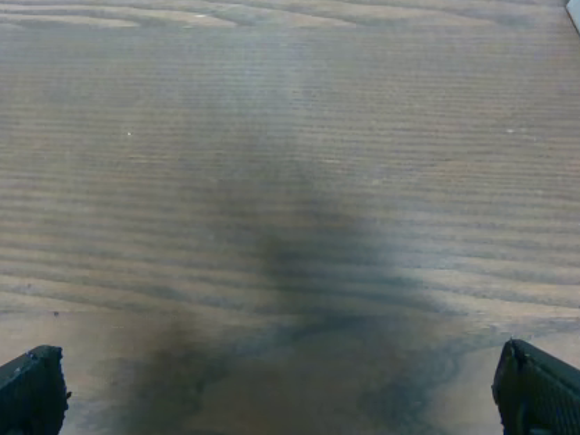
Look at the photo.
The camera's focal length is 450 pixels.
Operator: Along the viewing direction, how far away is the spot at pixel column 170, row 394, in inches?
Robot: 6.8in
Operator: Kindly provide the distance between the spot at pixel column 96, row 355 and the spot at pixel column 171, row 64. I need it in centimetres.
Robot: 16.5cm
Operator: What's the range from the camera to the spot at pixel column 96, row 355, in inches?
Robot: 7.1in
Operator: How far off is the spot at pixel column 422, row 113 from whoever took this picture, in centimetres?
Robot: 24.2cm
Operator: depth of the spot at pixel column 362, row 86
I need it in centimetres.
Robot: 25.1cm
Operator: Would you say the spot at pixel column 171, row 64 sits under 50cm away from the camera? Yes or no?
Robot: Yes
